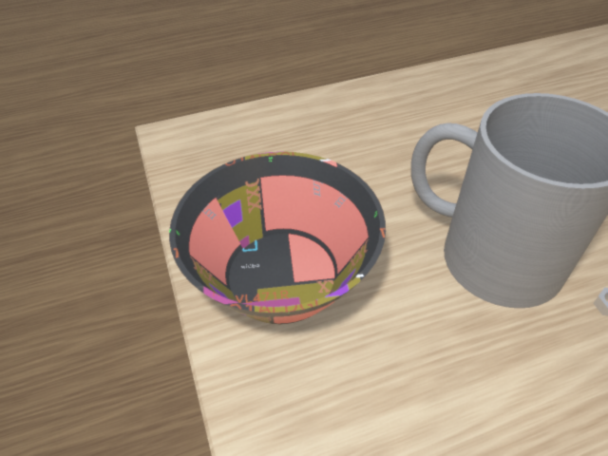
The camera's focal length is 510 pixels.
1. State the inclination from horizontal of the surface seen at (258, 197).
64 deg
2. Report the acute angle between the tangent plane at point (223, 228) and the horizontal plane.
63 deg
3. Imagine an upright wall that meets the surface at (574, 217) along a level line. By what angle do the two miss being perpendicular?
90 deg
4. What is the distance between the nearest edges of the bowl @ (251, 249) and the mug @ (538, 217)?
37mm
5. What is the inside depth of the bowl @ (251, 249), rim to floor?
52mm
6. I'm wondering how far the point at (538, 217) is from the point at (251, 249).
184mm
